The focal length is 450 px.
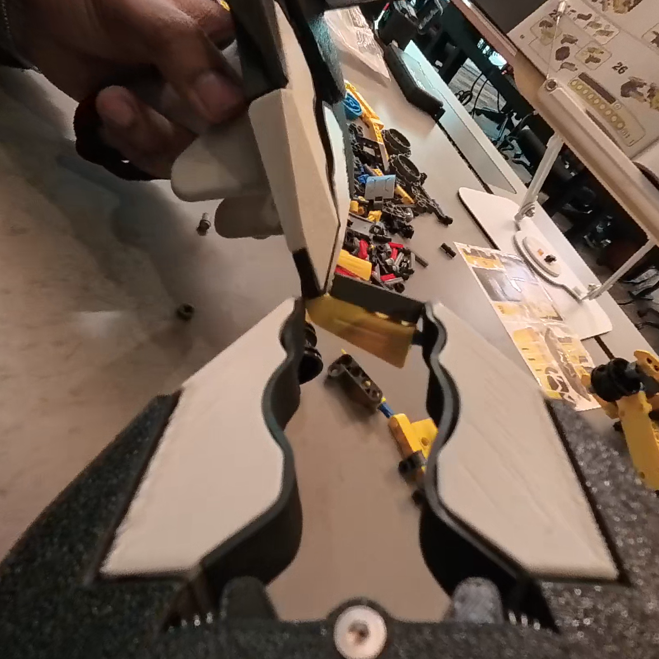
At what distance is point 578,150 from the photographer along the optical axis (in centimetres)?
41.5

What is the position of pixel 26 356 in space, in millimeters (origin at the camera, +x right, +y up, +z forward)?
(-108, -10, 174)

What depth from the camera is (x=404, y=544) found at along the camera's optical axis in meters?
0.20

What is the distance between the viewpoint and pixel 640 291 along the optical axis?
12.413ft

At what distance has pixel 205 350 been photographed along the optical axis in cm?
21.4

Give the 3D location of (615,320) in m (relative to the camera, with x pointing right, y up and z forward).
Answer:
(0.390, 0.011, 0.573)

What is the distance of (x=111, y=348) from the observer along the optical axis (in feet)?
0.63

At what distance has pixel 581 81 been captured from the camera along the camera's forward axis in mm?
408

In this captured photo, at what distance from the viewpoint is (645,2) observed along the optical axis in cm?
39.3

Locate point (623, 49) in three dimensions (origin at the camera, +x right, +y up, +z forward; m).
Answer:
(0.268, 0.252, 0.394)

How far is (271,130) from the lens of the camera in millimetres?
150

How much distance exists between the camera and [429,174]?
51.6 centimetres
